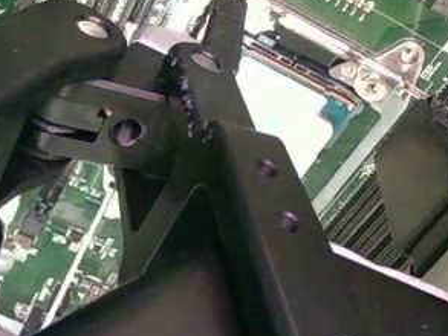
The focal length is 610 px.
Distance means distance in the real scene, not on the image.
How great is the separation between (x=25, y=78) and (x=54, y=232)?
0.16 metres

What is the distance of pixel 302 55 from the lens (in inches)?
6.87

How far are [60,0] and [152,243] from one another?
0.148 feet

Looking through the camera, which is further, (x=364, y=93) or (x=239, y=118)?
(x=364, y=93)

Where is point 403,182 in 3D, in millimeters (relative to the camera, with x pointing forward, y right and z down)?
(136, 41, 3)

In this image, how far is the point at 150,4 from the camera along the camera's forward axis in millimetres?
172

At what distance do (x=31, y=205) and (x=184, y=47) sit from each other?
11.7 cm

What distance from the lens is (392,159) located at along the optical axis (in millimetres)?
144

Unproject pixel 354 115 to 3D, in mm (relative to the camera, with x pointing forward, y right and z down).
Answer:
(182, 40, -16)

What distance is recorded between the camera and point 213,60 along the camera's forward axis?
11.5cm

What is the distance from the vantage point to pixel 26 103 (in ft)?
0.28

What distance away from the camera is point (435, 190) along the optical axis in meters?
0.12

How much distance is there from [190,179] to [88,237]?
0.15 m

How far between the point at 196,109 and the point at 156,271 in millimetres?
33

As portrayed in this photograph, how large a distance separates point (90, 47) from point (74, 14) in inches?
0.39

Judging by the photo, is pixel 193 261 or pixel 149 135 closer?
pixel 193 261

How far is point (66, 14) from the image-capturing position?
0.10 meters

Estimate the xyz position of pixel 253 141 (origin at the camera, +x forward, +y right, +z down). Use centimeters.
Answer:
(9.1, 0.4, -0.4)

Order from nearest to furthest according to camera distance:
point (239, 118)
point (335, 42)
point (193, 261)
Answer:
point (193, 261) < point (239, 118) < point (335, 42)

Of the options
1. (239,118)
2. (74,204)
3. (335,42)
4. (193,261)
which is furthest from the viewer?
(74,204)

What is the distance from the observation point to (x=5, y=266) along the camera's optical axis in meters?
0.25

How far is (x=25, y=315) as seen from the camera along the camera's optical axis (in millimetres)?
270
